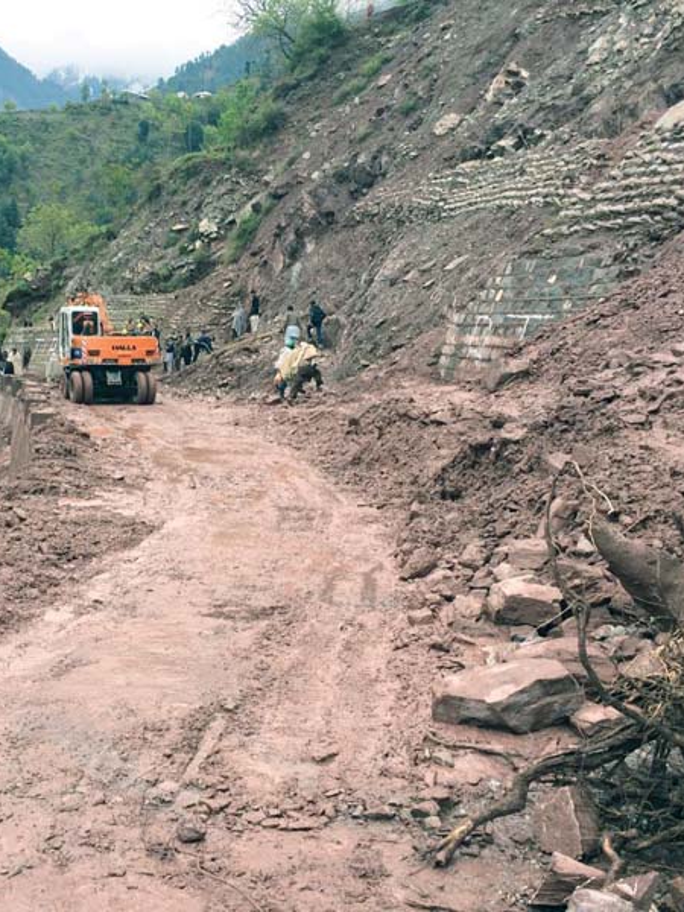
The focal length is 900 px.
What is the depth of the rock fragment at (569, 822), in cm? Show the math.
Edges: (575, 784), (575, 858)
True span ≈ 31.6 cm
Apparent span = 858 - 784 = 74 px
Depth = focal length · true span / apparent span = 900 · 31.6 / 74 = 384.3 cm
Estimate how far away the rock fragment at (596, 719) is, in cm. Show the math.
Edges: (572, 726), (614, 708)
True span ≈ 23.2 cm
Apparent span = √((614 - 572)² + (726 - 708)²) = 46 px
Depth = focal length · true span / apparent span = 900 · 23.2 / 46 = 453.9 cm
